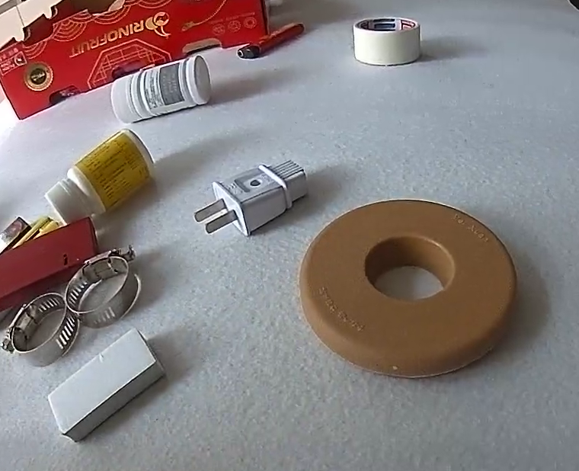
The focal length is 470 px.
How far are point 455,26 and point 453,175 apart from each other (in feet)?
0.875

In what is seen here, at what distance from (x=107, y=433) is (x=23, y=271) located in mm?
112

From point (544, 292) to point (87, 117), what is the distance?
0.394 m

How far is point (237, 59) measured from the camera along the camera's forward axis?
0.418 meters

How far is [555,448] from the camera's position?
0.127 m

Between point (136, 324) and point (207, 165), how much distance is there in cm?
11.7

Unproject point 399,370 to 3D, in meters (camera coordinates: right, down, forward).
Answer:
(0.037, 0.045, 0.150)

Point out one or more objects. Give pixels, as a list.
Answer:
- tan ring [407,289]

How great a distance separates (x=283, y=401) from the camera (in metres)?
0.162

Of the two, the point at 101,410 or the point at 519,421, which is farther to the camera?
the point at 101,410

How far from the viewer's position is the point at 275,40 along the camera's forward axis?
0.423m

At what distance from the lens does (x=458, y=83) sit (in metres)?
0.321

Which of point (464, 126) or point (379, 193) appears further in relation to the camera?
point (464, 126)

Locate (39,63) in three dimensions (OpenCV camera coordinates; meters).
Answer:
(-0.267, -0.197, 0.428)

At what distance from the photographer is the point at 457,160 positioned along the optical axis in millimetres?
249

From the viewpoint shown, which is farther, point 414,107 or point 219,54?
point 219,54

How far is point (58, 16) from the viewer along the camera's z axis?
55.0 centimetres

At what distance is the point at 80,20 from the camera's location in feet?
1.327
